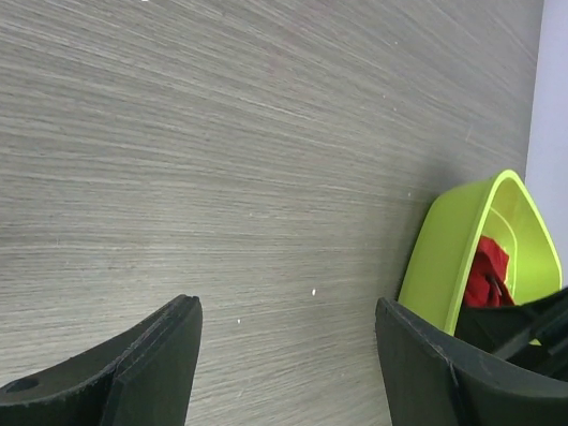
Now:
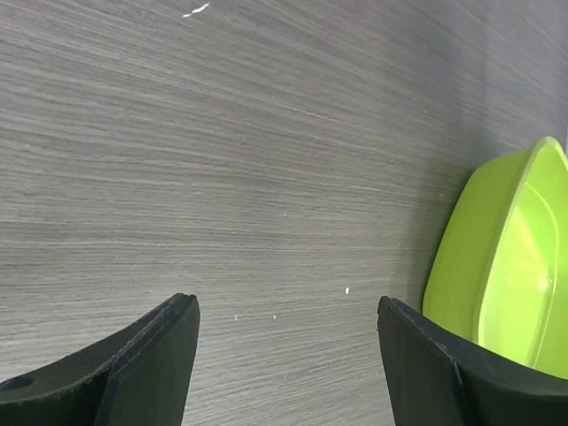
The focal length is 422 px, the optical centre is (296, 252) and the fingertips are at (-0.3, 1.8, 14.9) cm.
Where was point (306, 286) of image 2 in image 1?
[272, 289]
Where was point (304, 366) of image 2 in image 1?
[270, 370]
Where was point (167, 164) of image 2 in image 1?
[124, 162]
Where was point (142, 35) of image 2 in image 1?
[95, 19]
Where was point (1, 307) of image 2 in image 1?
out of view
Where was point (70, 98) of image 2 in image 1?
[11, 86]
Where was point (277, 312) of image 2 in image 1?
[241, 316]
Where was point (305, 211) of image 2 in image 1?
[272, 212]
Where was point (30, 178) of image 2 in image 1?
out of view
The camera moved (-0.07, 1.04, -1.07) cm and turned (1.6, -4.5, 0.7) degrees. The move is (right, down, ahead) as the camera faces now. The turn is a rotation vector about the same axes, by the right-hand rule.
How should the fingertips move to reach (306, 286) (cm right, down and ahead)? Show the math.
In image 1: (272, 289)
Lens distortion: small
Without the rotation = (272, 289) rotated by (-1.6, 4.5, -0.7) degrees = (306, 301)
Shift in y = 301 - 286 = 15 px
Pixels from centre = 301 - 252 = 49 px
Depth = (focal length × move down - pixels from centre × move ahead) / shift = (422 × 1.04 - 49 × (-1.07)) / 15 = (438.88 - (-52.43)) / 15 = 491.31 / 15 = 32.8 cm
Right of the camera = (x - centre x) × depth / focal length = (306 - 296) × 32.8 / 422 = 0.8 cm
Down from the camera = (y - centre y) × depth / focal length = (286 - 252) × 32.8 / 422 = 2.6 cm
Offset = (right, down, depth) - fingertips = (0.8, 2.6, 32.8) - (-0.3, 1.8, 14.9) = (1.1, 0.8, 17.9) cm
Between the fingers? no
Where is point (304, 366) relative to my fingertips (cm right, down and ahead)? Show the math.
In image 1: (270, 370)
Lens distortion: small
Without the rotation = (270, 370) rotated by (-1.6, 4.5, -0.7) degrees = (305, 383)
Shift in y = 383 - 366 = 17 px
Pixels from centre = 383 - 252 = 131 px
Depth = (focal length × move down - pixels from centre × move ahead) / shift = (422 × 1.04 - 131 × (-1.07)) / 17 = (438.88 - (-140.17)) / 17 = 579.05 / 17 = 34.1 cm
Right of the camera = (x - centre x) × depth / focal length = (304 - 296) × 34.1 / 422 = 0.6 cm
Down from the camera = (y - centre y) × depth / focal length = (366 - 252) × 34.1 / 422 = 9.2 cm
Offset = (right, down, depth) - fingertips = (0.6, 9.2, 34.1) - (-0.3, 1.8, 14.9) = (0.9, 7.4, 19.2) cm
Between the fingers? no
